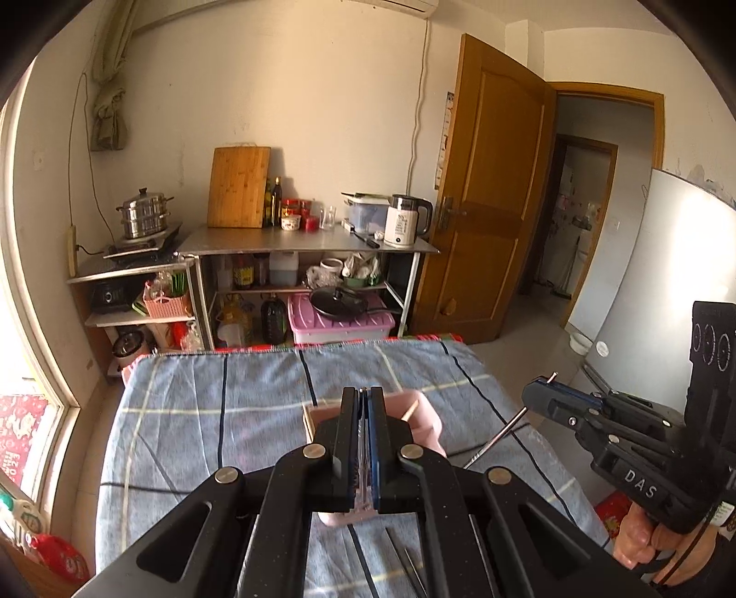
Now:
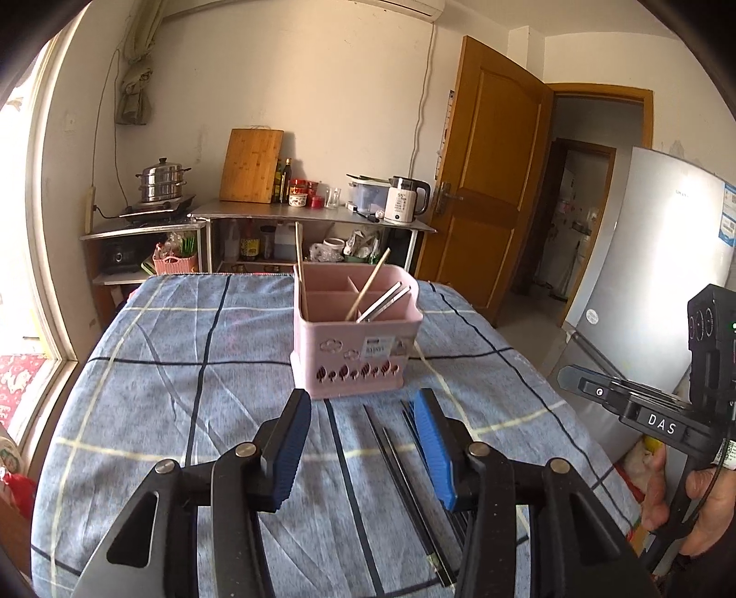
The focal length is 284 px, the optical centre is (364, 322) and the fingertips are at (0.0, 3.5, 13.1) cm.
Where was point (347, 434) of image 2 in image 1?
[374, 561]
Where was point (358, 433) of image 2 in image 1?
[383, 558]
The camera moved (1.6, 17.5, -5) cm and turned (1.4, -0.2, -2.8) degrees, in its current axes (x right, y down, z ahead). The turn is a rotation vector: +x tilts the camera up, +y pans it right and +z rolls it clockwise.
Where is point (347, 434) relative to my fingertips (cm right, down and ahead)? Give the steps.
Match in image 1: (374, 561)
Lens distortion: too large to triangulate
Estimated depth ≈ 30.0 cm
Right of the camera ≈ -1.9 cm
Down from the camera ≈ 12.6 cm
From the fingertips = (right, down, depth) - fingertips = (-1.9, 12.6, 30.0) - (0.0, 3.5, 13.1) = (-1.9, 9.1, 16.9) cm
Between the fingers? no
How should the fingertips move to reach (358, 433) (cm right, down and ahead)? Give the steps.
Match in image 1: (383, 558)
Lens distortion: too large to triangulate
Estimated depth ≈ 30.4 cm
Right of the camera ≈ -0.7 cm
Down from the camera ≈ 12.6 cm
From the fingertips = (right, down, depth) - fingertips = (-0.7, 12.6, 30.4) - (0.0, 3.5, 13.1) = (-0.7, 9.1, 17.3) cm
Between the fingers? no
